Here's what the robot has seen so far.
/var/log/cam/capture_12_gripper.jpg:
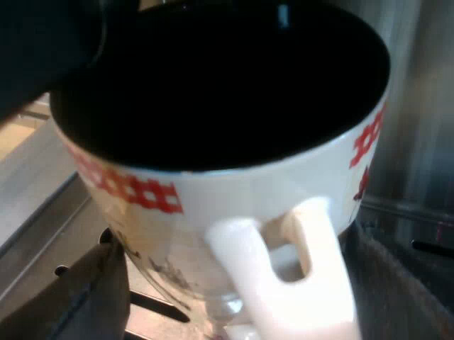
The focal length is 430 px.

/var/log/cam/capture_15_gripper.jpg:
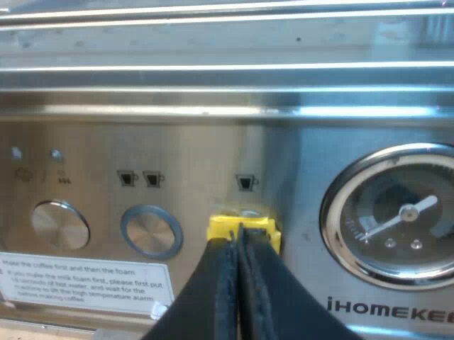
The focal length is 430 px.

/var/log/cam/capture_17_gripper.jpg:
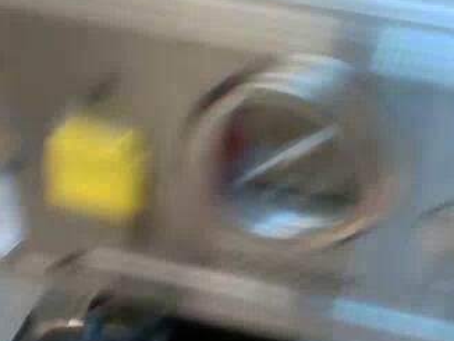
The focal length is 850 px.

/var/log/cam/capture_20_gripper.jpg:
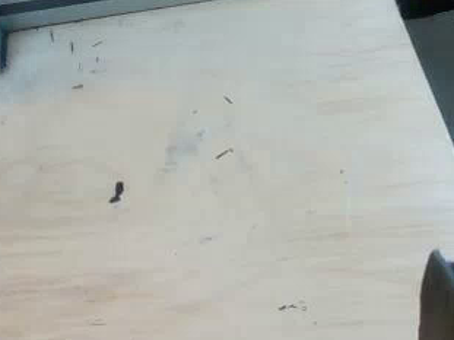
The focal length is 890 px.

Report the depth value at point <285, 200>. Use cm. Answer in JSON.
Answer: {"answer_cm": 42.3}
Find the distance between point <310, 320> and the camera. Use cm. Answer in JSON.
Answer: {"answer_cm": 37.9}
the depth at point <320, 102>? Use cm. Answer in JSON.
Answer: {"answer_cm": 46.3}
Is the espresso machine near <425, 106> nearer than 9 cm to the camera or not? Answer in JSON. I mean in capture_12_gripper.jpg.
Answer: {"answer": false}
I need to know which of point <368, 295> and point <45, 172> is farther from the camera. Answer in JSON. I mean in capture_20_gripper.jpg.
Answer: {"answer": "point <45, 172>"}
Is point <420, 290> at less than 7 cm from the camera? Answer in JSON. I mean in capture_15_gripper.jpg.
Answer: {"answer": false}
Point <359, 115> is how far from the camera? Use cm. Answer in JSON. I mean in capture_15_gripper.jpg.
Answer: {"answer_cm": 16.2}
